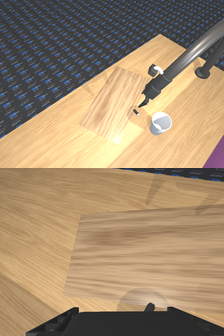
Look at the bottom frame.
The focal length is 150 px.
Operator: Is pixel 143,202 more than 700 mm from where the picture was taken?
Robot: No.
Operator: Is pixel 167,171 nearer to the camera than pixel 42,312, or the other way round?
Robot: pixel 42,312
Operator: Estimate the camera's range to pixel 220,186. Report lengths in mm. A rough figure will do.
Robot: 345
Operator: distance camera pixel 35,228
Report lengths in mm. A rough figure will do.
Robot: 463
